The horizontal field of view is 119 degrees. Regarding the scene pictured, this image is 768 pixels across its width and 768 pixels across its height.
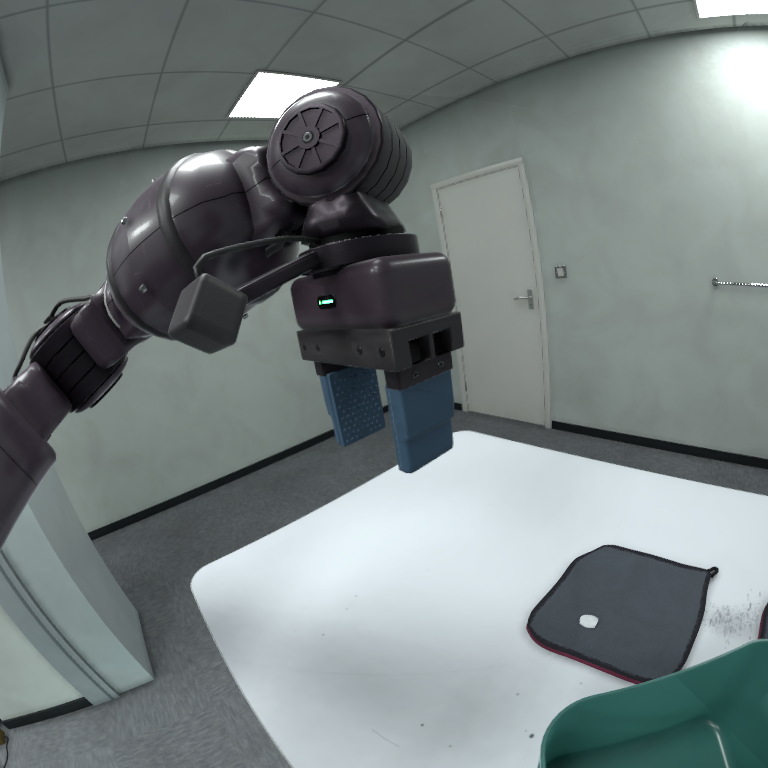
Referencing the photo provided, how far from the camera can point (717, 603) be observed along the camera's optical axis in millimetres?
241

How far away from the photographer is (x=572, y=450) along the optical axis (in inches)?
90.59

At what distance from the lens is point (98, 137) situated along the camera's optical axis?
1.495 meters

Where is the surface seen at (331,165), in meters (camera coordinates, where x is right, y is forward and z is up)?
(-0.026, 0.157, 0.107)

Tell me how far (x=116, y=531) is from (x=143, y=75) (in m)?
2.966

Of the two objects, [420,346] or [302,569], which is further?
[302,569]

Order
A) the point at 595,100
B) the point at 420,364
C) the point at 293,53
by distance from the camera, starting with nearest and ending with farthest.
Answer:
the point at 420,364 → the point at 293,53 → the point at 595,100

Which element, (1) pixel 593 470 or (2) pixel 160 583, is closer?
(1) pixel 593 470

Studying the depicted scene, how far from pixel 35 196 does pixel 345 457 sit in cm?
311.6

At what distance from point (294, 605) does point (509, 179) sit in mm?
2769

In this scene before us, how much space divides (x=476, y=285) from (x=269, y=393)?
6.178ft

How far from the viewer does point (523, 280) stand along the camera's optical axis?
2503 mm

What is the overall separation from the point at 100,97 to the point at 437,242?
274.3 centimetres

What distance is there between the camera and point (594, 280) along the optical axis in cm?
207.9

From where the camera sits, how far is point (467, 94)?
2190 mm

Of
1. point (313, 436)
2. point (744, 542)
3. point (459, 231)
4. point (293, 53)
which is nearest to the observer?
point (744, 542)

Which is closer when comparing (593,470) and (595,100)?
(593,470)

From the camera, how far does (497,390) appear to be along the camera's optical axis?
300.8cm

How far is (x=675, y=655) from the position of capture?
0.211m

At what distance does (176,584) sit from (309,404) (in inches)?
73.22

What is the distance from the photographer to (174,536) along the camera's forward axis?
2.033 meters

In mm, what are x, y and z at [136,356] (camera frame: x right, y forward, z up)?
(-1725, 2168, 192)

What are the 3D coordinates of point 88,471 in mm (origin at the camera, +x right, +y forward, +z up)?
(-2094, 1975, -620)
